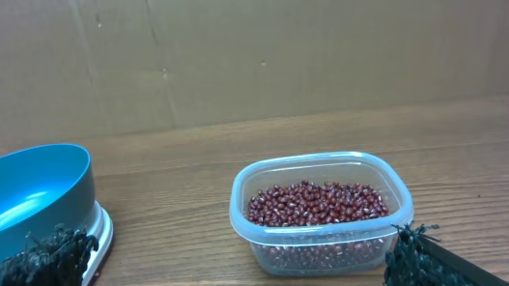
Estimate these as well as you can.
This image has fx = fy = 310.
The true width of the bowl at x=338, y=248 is 15 centimeters.
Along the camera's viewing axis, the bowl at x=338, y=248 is 25 centimeters out.
